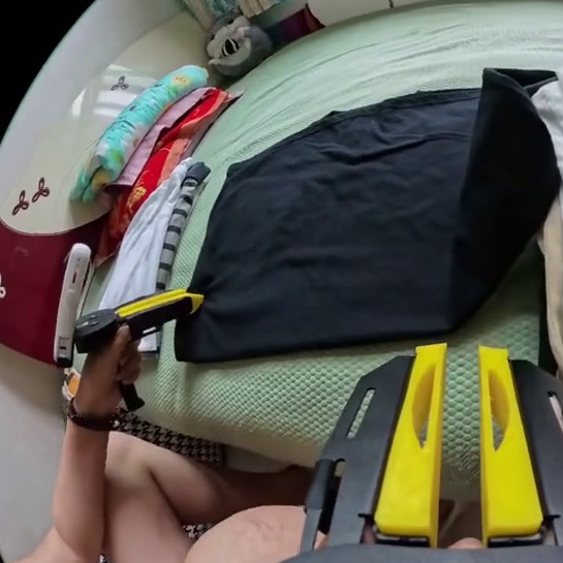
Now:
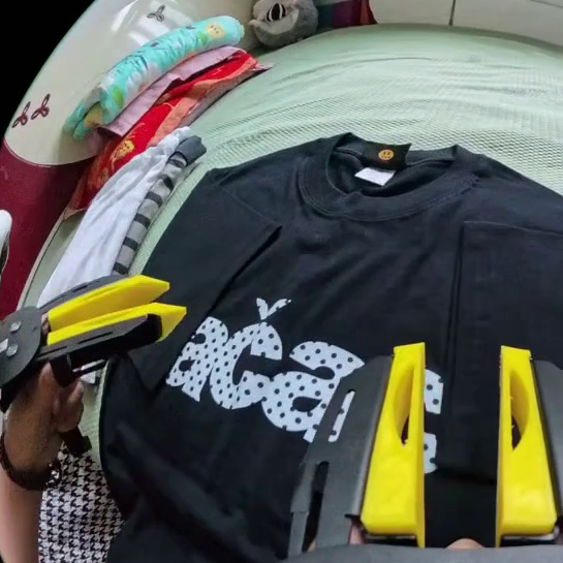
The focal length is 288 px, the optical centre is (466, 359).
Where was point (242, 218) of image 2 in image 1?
[257, 197]
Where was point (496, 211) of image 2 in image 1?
[428, 136]
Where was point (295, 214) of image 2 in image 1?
[294, 182]
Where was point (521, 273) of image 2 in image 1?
[446, 167]
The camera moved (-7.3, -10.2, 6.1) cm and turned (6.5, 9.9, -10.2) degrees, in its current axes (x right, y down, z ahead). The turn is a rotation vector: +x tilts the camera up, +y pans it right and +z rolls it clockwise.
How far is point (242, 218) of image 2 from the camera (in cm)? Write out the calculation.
Same point in image 1: (257, 197)
Lens distortion: too large to triangulate
Estimated depth ≈ 21.1 cm
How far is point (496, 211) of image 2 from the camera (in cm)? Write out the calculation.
Same point in image 1: (428, 136)
Lens distortion: too large to triangulate
Estimated depth ≈ 22.6 cm
